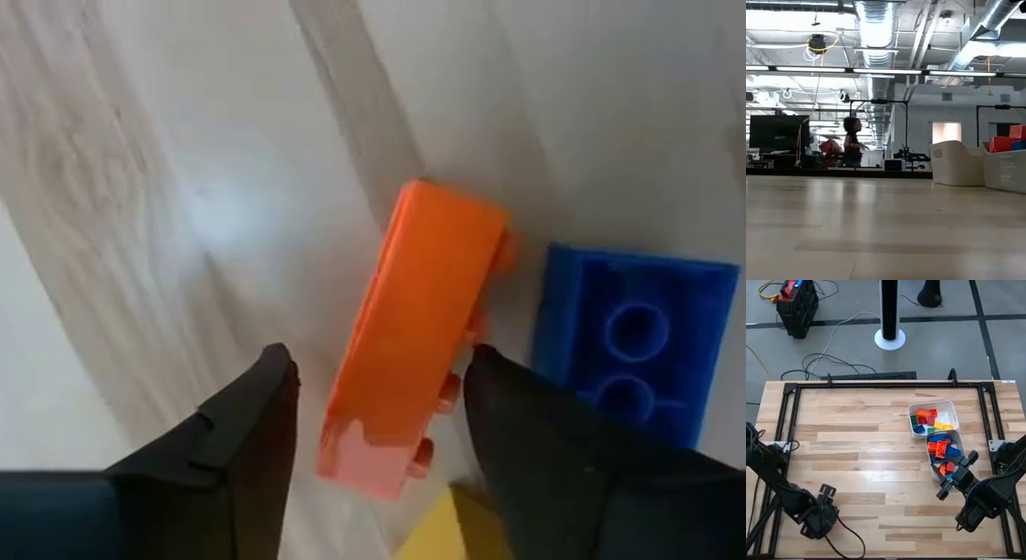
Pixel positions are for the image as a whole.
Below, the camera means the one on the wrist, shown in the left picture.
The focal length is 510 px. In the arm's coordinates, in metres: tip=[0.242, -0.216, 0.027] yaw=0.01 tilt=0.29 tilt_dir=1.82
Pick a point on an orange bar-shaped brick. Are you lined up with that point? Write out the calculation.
Orange bar-shaped brick: at (414, 334)
Going straight down, the gripper lands at: (379, 372)
Gap right in the picture ≈ 0.007 m
Gap up in the picture ≈ 0.010 m
Picture right, in the arm's axes = (cos(yaw), sin(yaw)) = (cos(0.01), sin(0.01)) = (1.000, 0.010)
Picture up, in the arm's axes = (-sin(yaw), cos(yaw)) = (-0.010, 1.000)
Move = gap right × picture right + gap up × picture up = 0.007 × (1.000, 0.010) + 0.010 × (-0.010, 1.000) = (0.007, 0.010) m
Goal = tip + move = (0.242, -0.216) + (0.007, 0.010) = (0.249, -0.206) m
Distance to move = √(0.007² + 0.010²) = 0.012 m
Lined up (within 0.02 m)? 0.012 < 0.02, so yes
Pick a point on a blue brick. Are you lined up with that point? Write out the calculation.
Blue brick: at (631, 334)
Going straight down, the gripper lands at: (379, 372)
Gap right in the picture ≈ 0.052 m
Gap up in the picture ≈ 0.008 m
Picture right, in the arm's axes = (cos(yaw), sin(yaw)) = (cos(0.01), sin(0.01)) = (1.000, 0.010)
Picture up, in the arm's axes = (-sin(yaw), cos(yaw)) = (-0.010, 1.000)
Move = gap right × picture right + gap up × picture up = 0.052 × (1.000, 0.010) + 0.008 × (-0.010, 1.000) = (0.052, 0.009) m
Goal = tip + move = (0.242, -0.216) + (0.052, 0.009) = (0.294, -0.207) m
Distance to move = √(0.052² + 0.009²) = 0.053 m
Lined up (within 0.02 m)? 0.053 ≥ 0.02, so no
